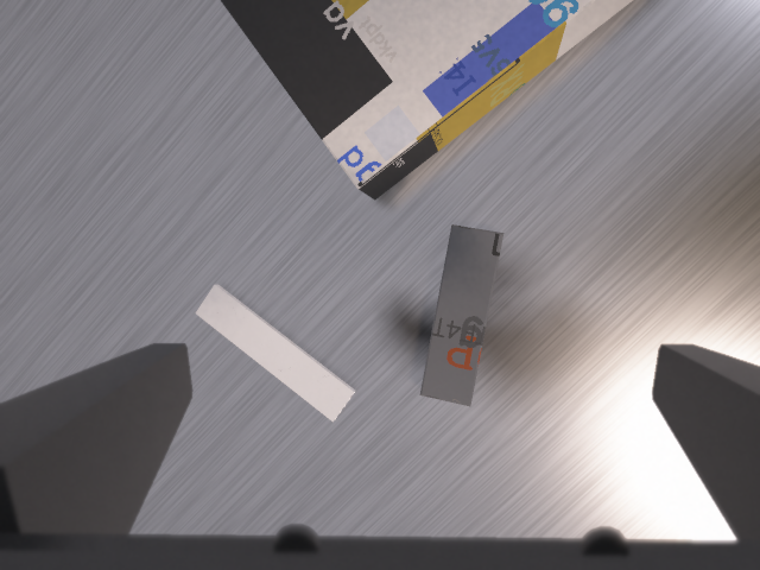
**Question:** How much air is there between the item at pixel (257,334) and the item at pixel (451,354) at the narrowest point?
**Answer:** 3.2 cm.

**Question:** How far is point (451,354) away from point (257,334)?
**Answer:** 9.4 cm.

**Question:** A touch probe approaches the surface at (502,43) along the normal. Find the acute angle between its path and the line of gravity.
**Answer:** 0 degrees.

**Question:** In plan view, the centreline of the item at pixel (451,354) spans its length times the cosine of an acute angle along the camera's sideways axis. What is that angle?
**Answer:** 79 degrees.

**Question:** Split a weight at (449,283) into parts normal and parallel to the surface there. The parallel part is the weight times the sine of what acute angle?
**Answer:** 1 degree.

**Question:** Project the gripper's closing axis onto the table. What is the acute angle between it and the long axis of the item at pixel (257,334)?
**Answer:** 36 degrees.

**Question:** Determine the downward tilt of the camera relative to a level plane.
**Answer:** 79 degrees.

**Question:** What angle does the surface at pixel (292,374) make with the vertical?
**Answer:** 90 degrees.

